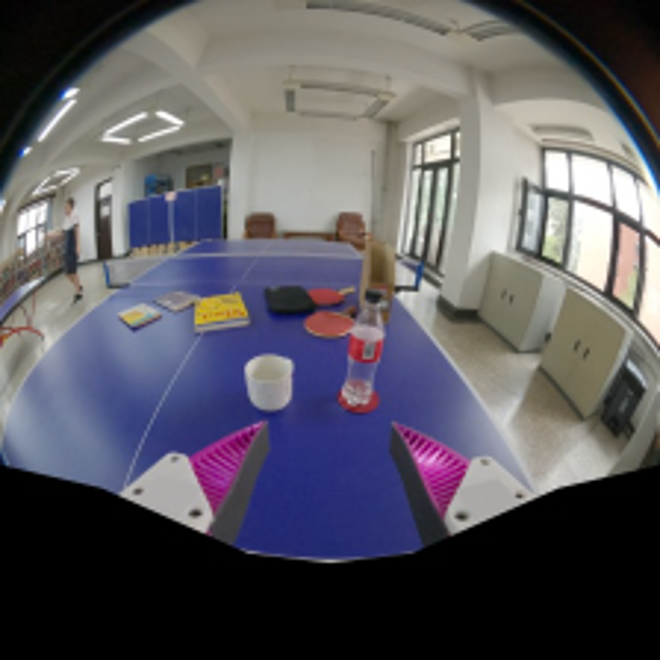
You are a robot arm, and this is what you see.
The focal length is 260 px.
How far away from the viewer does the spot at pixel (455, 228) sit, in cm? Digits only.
286.8
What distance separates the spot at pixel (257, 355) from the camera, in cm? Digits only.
67.8
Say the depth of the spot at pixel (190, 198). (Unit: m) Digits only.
5.045
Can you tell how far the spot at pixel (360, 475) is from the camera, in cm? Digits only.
38.0
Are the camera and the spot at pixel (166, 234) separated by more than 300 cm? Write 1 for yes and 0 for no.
1
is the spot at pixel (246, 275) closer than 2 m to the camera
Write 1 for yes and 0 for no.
1
